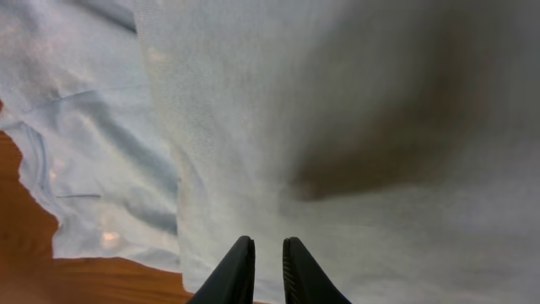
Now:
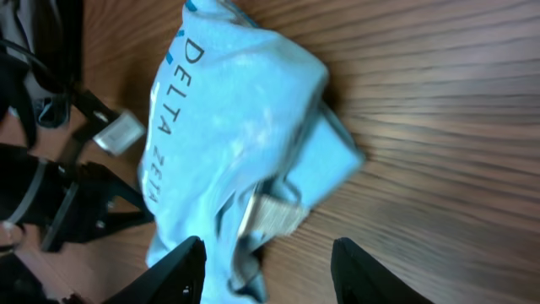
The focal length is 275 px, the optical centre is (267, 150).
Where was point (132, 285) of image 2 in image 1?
on the gripper
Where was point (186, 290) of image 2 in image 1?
on the gripper
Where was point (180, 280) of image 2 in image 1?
on the gripper
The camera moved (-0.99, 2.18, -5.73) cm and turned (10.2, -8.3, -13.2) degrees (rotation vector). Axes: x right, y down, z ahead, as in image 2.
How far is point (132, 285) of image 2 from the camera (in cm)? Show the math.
Match in image 1: it moves with the camera, so can't triangulate
Depth by eye ≈ 6.0 cm
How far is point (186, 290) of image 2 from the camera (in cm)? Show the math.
Match in image 1: it moves with the camera, so can't triangulate
Depth by eye ≈ 7.8 cm
